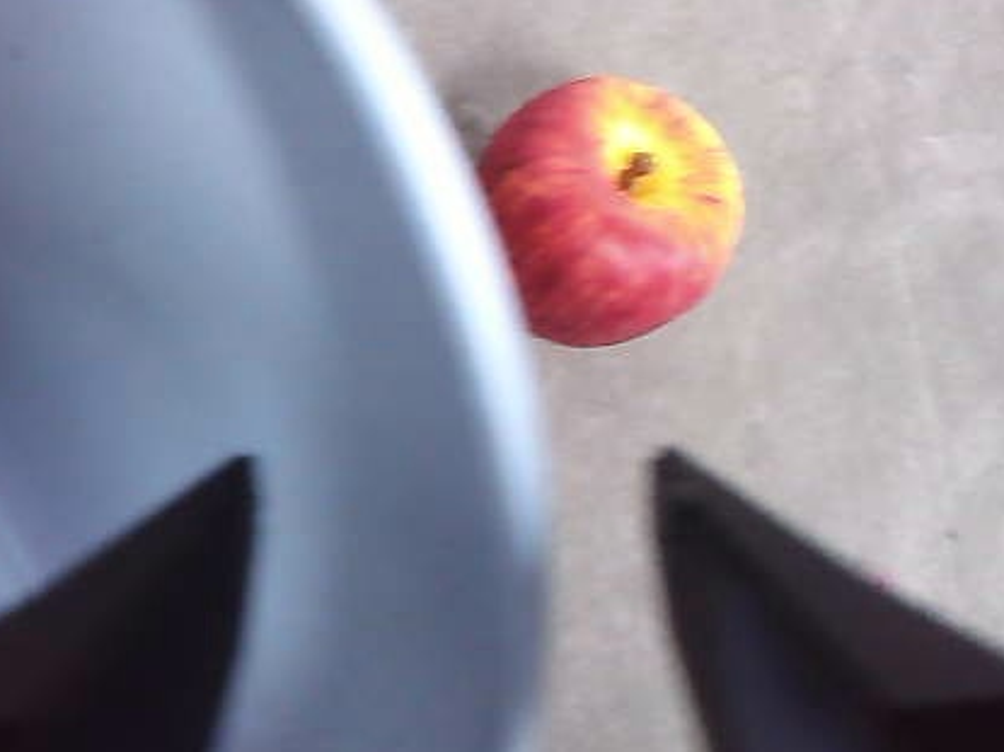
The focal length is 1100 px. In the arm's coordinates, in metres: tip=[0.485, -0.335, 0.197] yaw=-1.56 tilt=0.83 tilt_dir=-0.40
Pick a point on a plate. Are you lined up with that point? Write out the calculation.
Plate: pixel (100, 180)
Where the gripper would land if lowered vertically: (387, 556)
Offset right in the image ≈ -0.039 m
Offset up in the image ≈ 0.061 m
Image right, in the arm's axes = (cos(yaw), sin(yaw)) = (cos(-1.56), sin(-1.56)) = (0.011, -1.000)
Image up, in the arm's axes = (-sin(yaw), cos(yaw)) = (1.000, 0.011)
Move = offset right × image right + offset up × image up = -0.039 × (0.011, -1.000) + 0.061 × (1.000, 0.011) = (0.061, 0.040) m
New position = tip + move = (0.485, -0.335) + (0.061, 0.040) = (0.546, -0.295) m
Length of the move = √(0.061² + 0.040²) = 0.073 m
Lined up (within 0.02 m)? 0.073 ≥ 0.02, so no
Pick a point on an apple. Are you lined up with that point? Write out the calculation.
Apple: pixel (610, 180)
Where the gripper would land if lowered vertically: (387, 556)
Offset right in the image ≈ 0.088 m
Offset up in the image ≈ 0.109 m
Image right, in the arm's axes = (cos(yaw), sin(yaw)) = (cos(-1.56), sin(-1.56)) = (0.011, -1.000)
Image up, in the arm's axes = (-sin(yaw), cos(yaw)) = (1.000, 0.011)
Move = offset right × image right + offset up × image up = 0.088 × (0.011, -1.000) + 0.109 × (1.000, 0.011) = (0.110, -0.087) m
New position = tip + move = (0.485, -0.335) + (0.110, -0.087) = (0.595, -0.422) m
Length of the move = √(0.110² + (-0.087)²) = 0.140 m
Lined up (within 0.02 m)? 0.140 ≥ 0.02, so no
